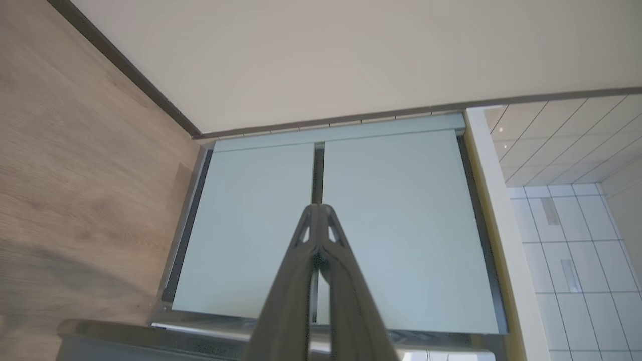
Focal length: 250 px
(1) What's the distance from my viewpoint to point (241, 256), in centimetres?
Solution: 61.4 cm.
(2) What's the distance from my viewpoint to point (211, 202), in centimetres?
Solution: 70.3 cm.
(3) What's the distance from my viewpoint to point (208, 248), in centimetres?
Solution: 64.8 cm.
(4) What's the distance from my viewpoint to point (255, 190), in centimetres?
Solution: 68.2 cm.
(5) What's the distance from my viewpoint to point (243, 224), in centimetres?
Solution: 64.8 cm.
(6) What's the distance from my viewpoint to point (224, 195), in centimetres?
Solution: 70.1 cm.
